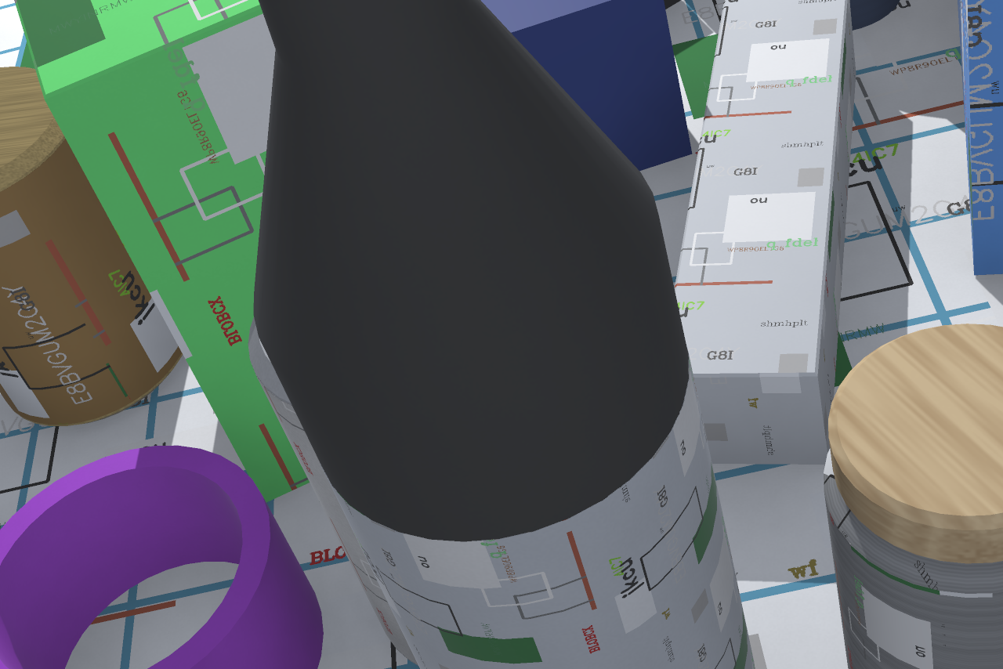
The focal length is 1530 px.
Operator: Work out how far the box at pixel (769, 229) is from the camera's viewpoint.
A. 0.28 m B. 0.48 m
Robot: B
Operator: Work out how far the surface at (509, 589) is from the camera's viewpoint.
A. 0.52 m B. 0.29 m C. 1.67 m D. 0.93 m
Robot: B
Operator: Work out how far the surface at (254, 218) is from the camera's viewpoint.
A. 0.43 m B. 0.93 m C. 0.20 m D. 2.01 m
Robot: A
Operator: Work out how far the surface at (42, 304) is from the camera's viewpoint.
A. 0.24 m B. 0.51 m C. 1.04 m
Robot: B
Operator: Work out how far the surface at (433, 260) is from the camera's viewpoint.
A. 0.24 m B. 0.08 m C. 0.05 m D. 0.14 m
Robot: A
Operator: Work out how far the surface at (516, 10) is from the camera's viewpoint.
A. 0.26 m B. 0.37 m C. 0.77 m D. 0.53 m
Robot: D
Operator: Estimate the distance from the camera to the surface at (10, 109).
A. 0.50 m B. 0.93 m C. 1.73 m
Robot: A
